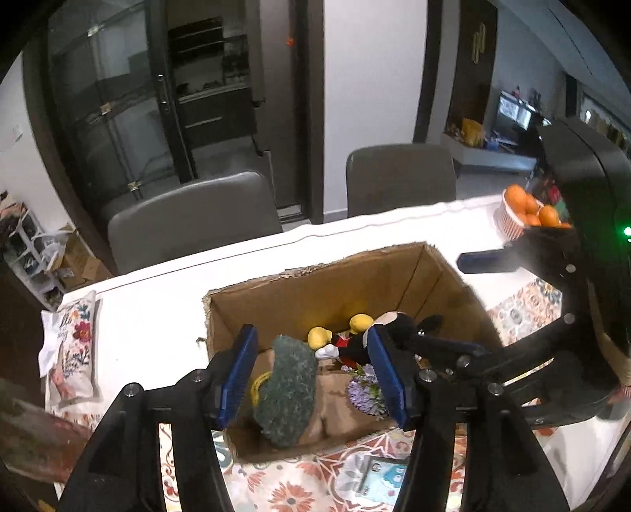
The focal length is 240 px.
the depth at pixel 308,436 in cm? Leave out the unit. 23.5
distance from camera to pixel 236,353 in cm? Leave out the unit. 9.6
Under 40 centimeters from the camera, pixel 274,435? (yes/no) yes
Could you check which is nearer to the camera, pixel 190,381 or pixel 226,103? pixel 190,381
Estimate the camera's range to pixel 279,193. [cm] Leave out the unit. 161.6
